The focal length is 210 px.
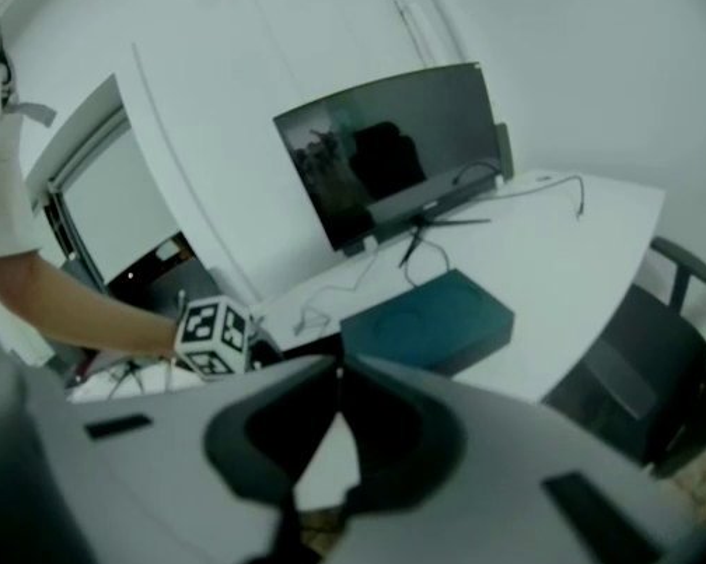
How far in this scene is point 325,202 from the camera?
49.6 cm

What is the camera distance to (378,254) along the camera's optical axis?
0.680 m

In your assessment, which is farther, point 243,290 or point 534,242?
point 243,290

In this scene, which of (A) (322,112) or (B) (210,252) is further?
(B) (210,252)

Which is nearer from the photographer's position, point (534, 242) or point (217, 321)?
point (217, 321)

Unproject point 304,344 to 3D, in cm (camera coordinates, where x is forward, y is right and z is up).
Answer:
(39.8, -9.1, -12.2)

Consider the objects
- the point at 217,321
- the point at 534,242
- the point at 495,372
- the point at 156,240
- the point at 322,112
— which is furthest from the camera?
the point at 156,240

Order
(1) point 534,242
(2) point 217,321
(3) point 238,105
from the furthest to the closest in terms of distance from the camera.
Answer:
(3) point 238,105
(1) point 534,242
(2) point 217,321

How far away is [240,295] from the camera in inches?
29.15

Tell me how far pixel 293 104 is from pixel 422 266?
2.154 ft

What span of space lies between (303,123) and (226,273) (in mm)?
566

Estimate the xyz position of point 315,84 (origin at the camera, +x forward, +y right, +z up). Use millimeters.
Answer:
(522, -116, 654)

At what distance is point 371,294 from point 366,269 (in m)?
0.129

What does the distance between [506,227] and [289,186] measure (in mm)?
692

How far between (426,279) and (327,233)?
0.276 metres

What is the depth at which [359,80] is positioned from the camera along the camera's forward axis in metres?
0.549

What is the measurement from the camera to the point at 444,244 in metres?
0.582

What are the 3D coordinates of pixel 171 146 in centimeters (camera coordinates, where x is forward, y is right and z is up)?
(46.7, -59.5, 43.2)

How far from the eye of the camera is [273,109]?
0.525 metres

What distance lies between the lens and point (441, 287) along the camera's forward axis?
1.166 feet

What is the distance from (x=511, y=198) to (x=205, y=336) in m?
0.942

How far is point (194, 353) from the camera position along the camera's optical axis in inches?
7.91

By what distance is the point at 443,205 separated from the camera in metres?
0.678
